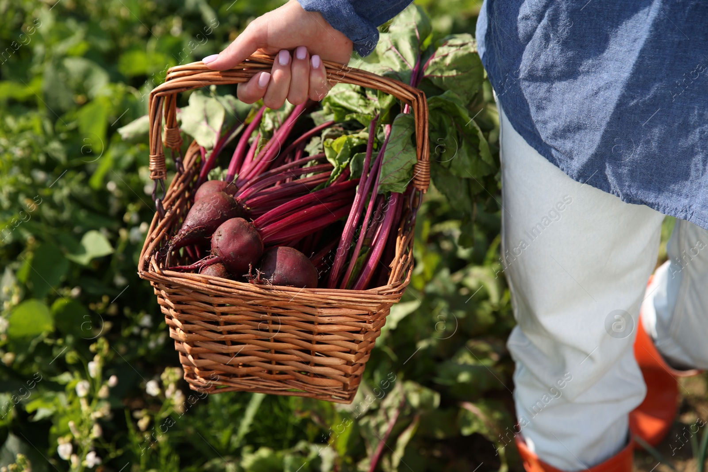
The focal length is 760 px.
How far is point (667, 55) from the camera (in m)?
0.61
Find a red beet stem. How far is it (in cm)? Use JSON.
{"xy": [354, 212], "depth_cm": 72.7}
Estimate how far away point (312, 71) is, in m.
0.67
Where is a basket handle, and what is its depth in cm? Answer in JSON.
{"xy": [250, 69], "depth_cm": 67.1}
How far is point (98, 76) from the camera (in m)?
1.21
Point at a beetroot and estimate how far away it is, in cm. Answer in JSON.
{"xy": [205, 219], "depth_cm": 69.9}
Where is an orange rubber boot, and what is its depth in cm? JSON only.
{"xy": [656, 390], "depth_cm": 96.5}
